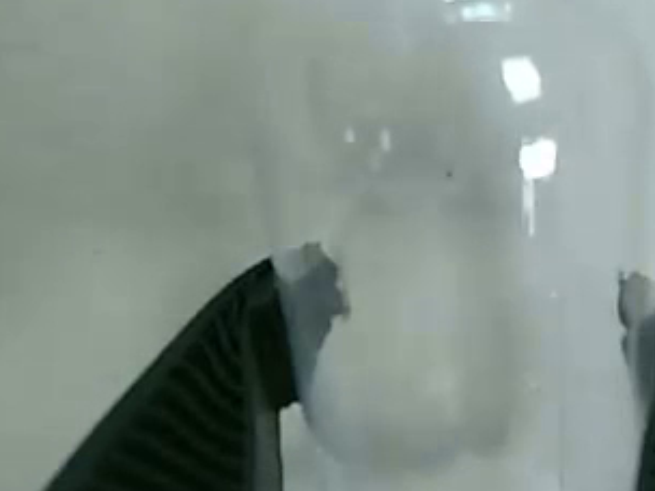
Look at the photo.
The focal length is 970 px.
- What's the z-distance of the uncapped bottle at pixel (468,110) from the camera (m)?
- 0.137 metres.
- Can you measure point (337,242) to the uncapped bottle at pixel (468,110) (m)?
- 0.027 metres.
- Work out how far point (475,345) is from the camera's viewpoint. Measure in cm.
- 14.8 centimetres.
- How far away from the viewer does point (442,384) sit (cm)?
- 15.1 centimetres.
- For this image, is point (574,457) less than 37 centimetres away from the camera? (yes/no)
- Yes.
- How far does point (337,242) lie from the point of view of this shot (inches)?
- 5.7 inches.
